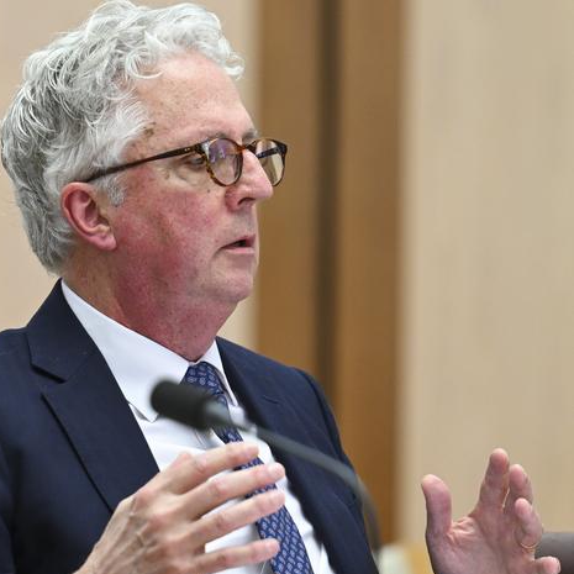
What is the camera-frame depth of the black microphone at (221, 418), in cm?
401.4
